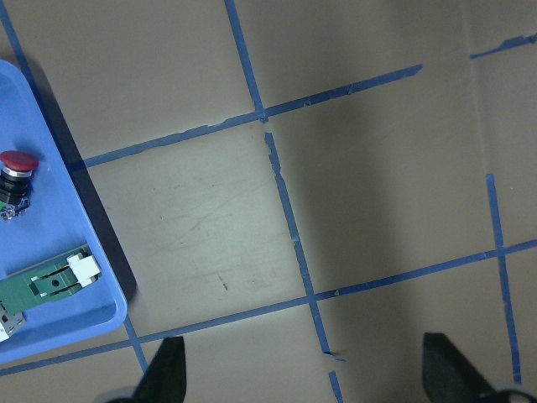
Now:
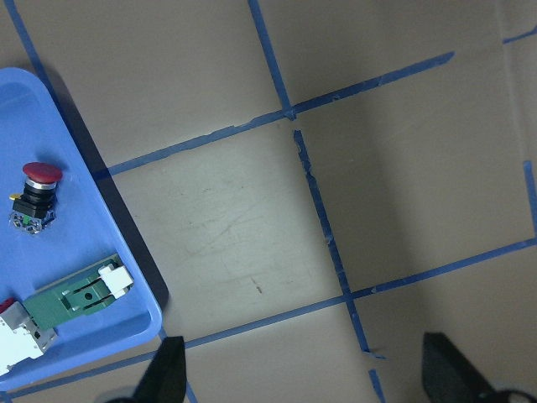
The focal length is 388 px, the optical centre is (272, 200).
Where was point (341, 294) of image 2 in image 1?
[304, 295]
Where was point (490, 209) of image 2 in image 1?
[452, 220]
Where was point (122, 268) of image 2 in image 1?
[91, 257]
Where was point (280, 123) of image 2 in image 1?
[253, 125]
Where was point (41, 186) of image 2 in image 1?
[16, 174]
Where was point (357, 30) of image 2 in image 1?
[329, 40]
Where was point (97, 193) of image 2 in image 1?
[70, 183]
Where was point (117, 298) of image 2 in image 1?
[83, 286]
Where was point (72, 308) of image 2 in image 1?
[40, 294]
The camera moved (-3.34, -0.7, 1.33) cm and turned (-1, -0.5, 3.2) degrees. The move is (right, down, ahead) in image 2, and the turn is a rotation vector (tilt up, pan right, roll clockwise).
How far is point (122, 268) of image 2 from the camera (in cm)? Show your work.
Match in image 1: (91, 257)
Lens distortion: small
Corrected for the turn = (91, 257) rotated by (1, 0.5, -3.2) degrees = (99, 260)
Shift in x = 99 - 122 = -23 px
Pixels from centre = 99 - 272 = -173 px
Depth = (focal length * move right - pixels from centre * move ahead) / shift = (388 * (-3.34) - (-173) * 1.33) / (-23) = (-1295.92 - (-230.09)) / (-23) = -1065.83 / (-23) = 46.3 cm
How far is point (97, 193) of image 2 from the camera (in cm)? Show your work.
Match in image 1: (70, 183)
Lens distortion: small
Corrected for the turn = (70, 183) rotated by (1, 0.5, -3.2) degrees = (73, 187)
Shift in x = 73 - 97 = -24 px
Pixels from centre = 73 - 272 = -199 px
Depth = (focal length * move right - pixels from centre * move ahead) / shift = (388 * (-3.34) - (-199) * 1.33) / (-24) = (-1295.92 - (-264.67)) / (-24) = -1031.25 / (-24) = 43.0 cm
